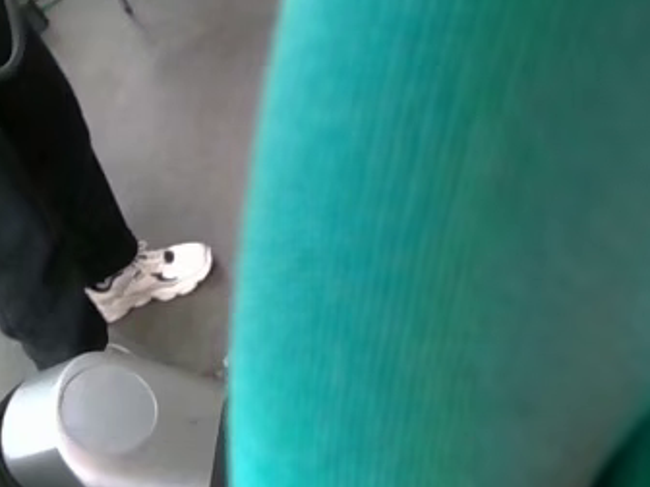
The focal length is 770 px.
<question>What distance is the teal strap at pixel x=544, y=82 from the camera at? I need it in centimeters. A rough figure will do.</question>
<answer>Approx. 5 centimeters.</answer>
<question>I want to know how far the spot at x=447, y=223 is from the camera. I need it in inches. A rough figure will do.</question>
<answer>Approx. 2 inches.</answer>
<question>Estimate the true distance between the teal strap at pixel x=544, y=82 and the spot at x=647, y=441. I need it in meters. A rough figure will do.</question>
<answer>Approx. 0.03 meters.</answer>
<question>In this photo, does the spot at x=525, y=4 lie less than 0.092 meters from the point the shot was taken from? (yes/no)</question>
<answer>Yes.</answer>
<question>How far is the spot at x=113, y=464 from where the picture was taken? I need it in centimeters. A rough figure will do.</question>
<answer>Approx. 39 centimeters.</answer>
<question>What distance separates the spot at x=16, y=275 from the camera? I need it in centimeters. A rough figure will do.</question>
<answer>Approx. 97 centimeters.</answer>
